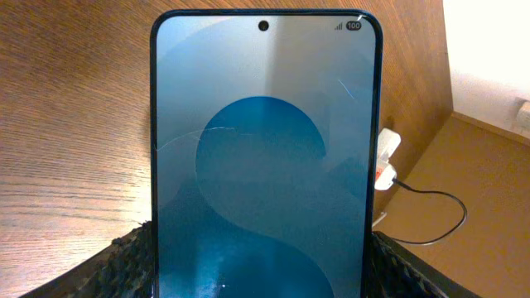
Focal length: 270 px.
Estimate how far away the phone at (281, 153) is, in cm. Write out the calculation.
Real size ~ 7.6 cm
Edges: (151, 153), (374, 153)
Size in pixels = 374 - 151 = 223 px
Depth = focal length * real size / size in pixels = 270 * 7.6 / 223 = 9.2 cm
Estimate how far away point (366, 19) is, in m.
0.08
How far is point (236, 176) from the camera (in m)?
0.09
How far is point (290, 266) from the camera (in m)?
0.10
